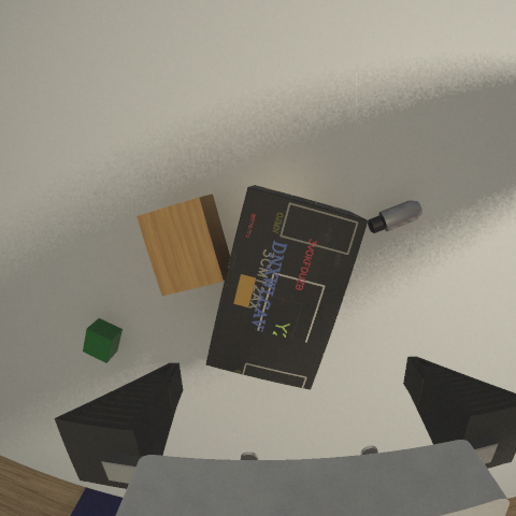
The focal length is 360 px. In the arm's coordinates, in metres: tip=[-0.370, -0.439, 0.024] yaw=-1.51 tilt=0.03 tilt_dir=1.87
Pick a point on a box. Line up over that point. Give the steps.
Box: at (284, 286)
Where the gripper would land: (289, 292)
Gap right in the picture ~ -0.004 m
Gap up in the picture ~ 0.005 m
Picture right, in the arm's axes = (cos(yaw), sin(yaw)) = (cos(-1.51), sin(-1.51)) = (0.061, -0.998)
Picture up, in the arm's axes = (-sin(yaw), cos(yaw)) = (0.998, 0.061)
Move = gap right * picture right + gap up * picture up = -0.004 * (0.061, -0.998) + 0.005 * (0.998, 0.061) = (0.005, 0.004) m
Goal = tip + move = (-0.370, -0.439) + (0.005, 0.004) = (-0.365, -0.435) m
Distance to move = sqrt(0.005**2 + 0.004**2) = 0.006 m
Lined up to begin with (within 0.02 m)? 0.006 < 0.02, so yes
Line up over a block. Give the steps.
Block: at (186, 245)
Where the gripper would land: (289, 292)
Gap right in the picture ~ -0.080 m
Gap up in the picture ~ 0.034 m
Picture right, in the arm's axes = (cos(yaw), sin(yaw)) = (cos(-1.51), sin(-1.51)) = (0.061, -0.998)
Picture up, in the arm's axes = (-sin(yaw), cos(yaw)) = (0.998, 0.061)
Move = gap right * picture right + gap up * picture up = -0.080 * (0.061, -0.998) + 0.034 * (0.998, 0.061) = (0.029, 0.082) m
Goal = tip + move = (-0.370, -0.439) + (0.029, 0.082) = (-0.341, -0.357) m
Distance to move = sqrt(0.029**2 + 0.082**2) = 0.087 m
Lined up to begin with (within 0.02 m)? 0.087 >= 0.02, so no
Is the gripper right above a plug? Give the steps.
Plug: at (396, 216)
Where the gripper would land: (289, 292)
Gap right in the picture ~ 0.098 m
Gap up in the picture ~ 0.052 m
Picture right, in the arm's axes = (cos(yaw), sin(yaw)) = (cos(-1.51), sin(-1.51)) = (0.061, -0.998)
Picture up, in the arm's axes = (-sin(yaw), cos(yaw)) = (0.998, 0.061)
Move = gap right * picture right + gap up * picture up = 0.098 * (0.061, -0.998) + 0.052 * (0.998, 0.061) = (0.058, -0.095) m
Goal = tip + move = (-0.370, -0.439) + (0.058, -0.095) = (-0.312, -0.534) m
Distance to move = sqrt(0.058**2 + (-0.095)**2) = 0.111 m
Lined up (within 0.02 m)? 0.111 >= 0.02, so no
